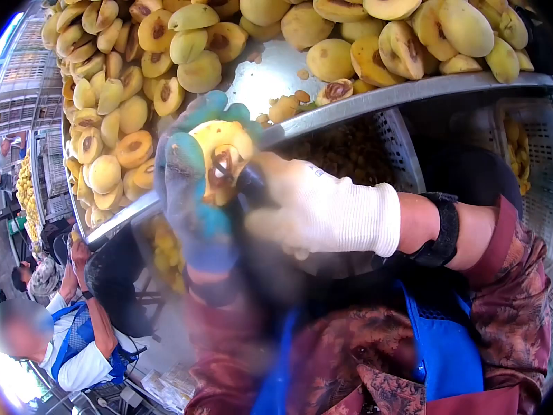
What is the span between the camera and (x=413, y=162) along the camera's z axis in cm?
31.8

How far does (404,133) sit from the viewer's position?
0.31 m

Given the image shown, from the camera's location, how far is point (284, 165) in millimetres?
151

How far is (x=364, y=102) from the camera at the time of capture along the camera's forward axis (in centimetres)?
17.4

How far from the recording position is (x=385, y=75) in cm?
16.8

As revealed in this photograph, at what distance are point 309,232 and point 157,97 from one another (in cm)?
30.8

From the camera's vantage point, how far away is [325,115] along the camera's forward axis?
18.7 cm

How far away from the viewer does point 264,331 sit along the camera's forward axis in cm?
22.2

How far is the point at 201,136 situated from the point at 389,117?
0.36 metres

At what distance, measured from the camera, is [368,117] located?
527mm

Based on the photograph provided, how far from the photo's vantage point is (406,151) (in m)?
0.32

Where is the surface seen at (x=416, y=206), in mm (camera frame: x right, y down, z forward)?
(96, -1, 123)

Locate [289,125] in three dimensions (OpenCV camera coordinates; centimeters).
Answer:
(1.3, -8.1, 19.9)

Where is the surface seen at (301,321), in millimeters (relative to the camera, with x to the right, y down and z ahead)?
(28, 126, 210)
